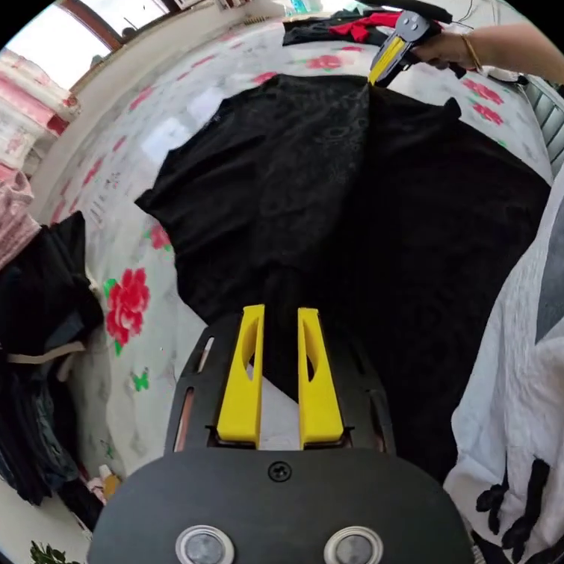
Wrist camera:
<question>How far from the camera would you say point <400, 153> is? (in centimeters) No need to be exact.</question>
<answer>27</answer>
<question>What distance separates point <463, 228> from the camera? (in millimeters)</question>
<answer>224</answer>
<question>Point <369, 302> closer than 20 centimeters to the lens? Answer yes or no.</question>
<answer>no</answer>
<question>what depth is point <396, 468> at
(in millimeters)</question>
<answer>38</answer>
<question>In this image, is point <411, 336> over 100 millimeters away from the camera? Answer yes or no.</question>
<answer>yes</answer>
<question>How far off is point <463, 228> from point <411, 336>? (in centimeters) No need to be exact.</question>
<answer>17</answer>
